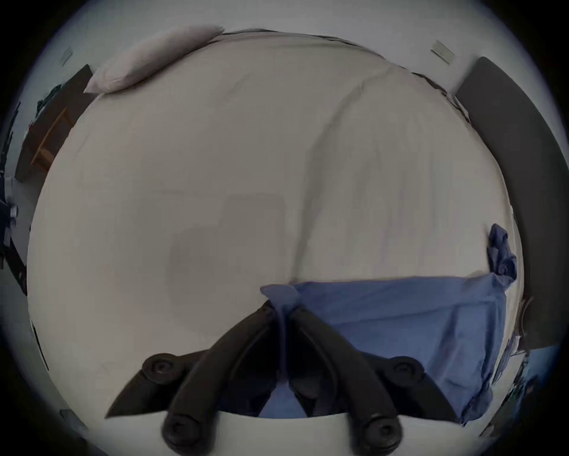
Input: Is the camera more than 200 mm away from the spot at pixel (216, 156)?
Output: no
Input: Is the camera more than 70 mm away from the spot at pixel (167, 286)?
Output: yes
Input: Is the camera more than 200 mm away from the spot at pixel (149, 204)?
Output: no
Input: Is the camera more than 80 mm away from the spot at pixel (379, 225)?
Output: yes
